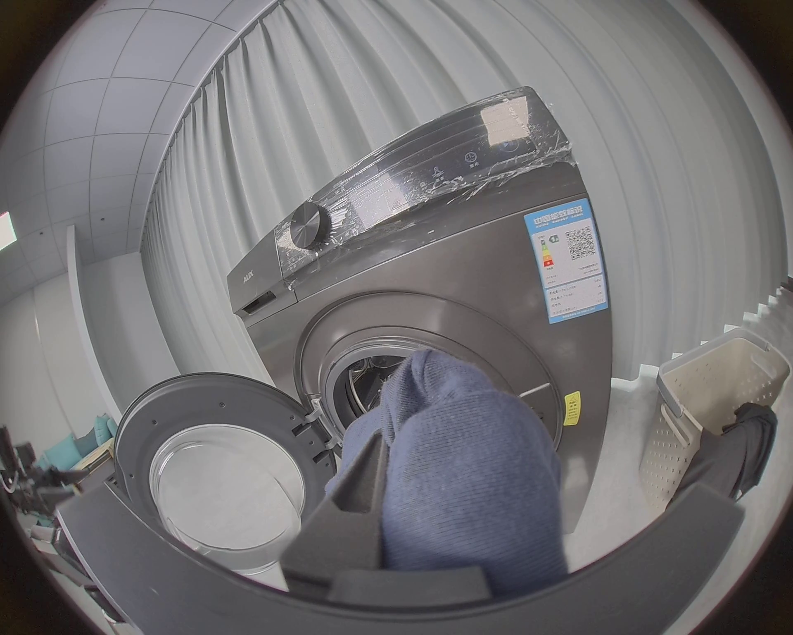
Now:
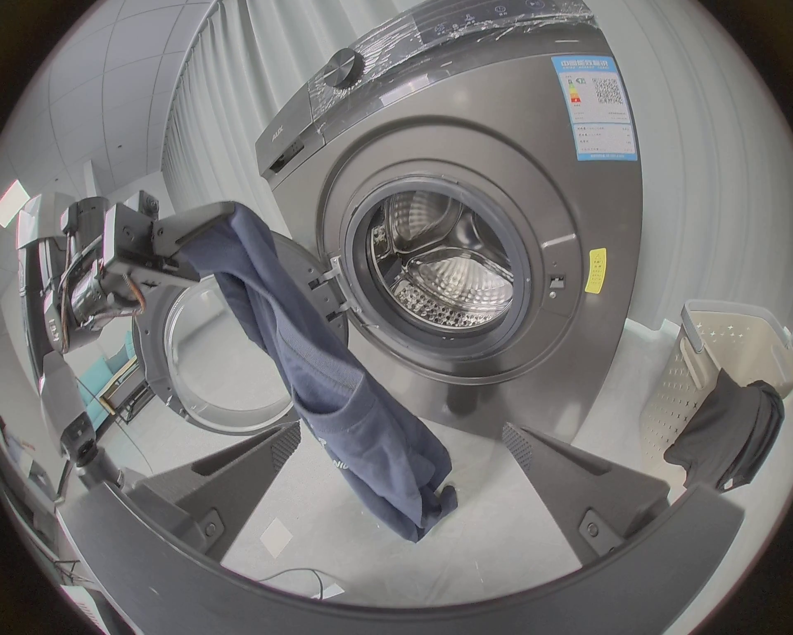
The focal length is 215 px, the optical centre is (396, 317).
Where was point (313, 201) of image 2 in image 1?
[289, 349]
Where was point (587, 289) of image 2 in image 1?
[566, 423]
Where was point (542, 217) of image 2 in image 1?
[517, 373]
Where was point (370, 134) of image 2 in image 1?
[341, 299]
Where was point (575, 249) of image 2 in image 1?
[550, 394]
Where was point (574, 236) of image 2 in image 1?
[548, 384]
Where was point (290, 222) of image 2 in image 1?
[268, 363]
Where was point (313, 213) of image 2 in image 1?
[290, 360]
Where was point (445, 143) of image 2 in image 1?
[417, 313]
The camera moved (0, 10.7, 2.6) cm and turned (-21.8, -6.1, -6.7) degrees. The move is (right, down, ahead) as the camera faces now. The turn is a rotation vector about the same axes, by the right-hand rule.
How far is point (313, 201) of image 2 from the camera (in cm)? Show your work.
Match in image 1: (289, 349)
Lens distortion: too large to triangulate
Depth by eye ≈ 34.8 cm
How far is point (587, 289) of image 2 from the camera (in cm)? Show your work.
Match in image 1: (566, 423)
Lens distortion: too large to triangulate
Depth by eye ≈ 20.1 cm
